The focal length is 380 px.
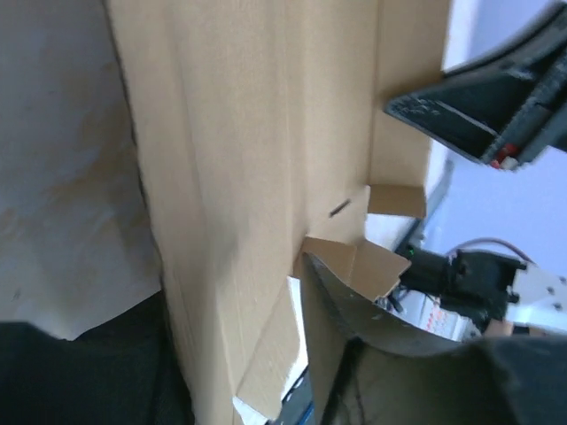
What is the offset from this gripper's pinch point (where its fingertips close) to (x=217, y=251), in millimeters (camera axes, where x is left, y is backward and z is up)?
(20, -27, 1)

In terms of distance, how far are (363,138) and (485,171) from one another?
566 millimetres

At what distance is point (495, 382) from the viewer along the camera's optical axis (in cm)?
3.2

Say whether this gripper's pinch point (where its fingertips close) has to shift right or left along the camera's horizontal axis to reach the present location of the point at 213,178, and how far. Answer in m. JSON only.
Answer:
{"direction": "left", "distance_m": 0.019}

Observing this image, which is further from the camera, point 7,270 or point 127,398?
point 7,270

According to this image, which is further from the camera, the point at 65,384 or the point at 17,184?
the point at 17,184

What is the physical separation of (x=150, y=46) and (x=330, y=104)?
15.4 centimetres

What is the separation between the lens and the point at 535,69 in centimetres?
24.5

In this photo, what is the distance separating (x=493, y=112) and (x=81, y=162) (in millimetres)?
259

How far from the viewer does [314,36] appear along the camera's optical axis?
0.713ft

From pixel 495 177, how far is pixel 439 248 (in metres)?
0.21

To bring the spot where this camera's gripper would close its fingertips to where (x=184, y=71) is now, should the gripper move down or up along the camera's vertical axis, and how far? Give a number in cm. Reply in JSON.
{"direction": "up", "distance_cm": 7.0}

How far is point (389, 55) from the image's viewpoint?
294mm

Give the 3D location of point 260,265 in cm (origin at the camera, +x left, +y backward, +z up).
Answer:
(1.3, -21.9, -3.0)

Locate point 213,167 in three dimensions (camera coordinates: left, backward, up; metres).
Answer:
(0.030, -0.160, 0.019)

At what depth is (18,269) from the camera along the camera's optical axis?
0.379 feet

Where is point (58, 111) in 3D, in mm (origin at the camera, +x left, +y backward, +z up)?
(70, -114, 32)

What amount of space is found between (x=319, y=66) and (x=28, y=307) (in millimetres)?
192

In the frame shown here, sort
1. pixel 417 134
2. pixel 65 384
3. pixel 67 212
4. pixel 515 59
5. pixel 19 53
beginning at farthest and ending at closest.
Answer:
1. pixel 417 134
2. pixel 515 59
3. pixel 67 212
4. pixel 19 53
5. pixel 65 384

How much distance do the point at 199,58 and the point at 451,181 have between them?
782 millimetres

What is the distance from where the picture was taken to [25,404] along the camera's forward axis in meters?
0.03

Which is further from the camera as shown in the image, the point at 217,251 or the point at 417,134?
the point at 417,134

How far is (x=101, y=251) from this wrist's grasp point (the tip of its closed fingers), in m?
0.06

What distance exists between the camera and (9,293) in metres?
0.12

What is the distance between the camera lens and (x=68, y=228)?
0.13 meters

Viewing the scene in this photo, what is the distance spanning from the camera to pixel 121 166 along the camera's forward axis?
0.457ft

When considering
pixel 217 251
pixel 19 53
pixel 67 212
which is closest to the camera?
pixel 19 53
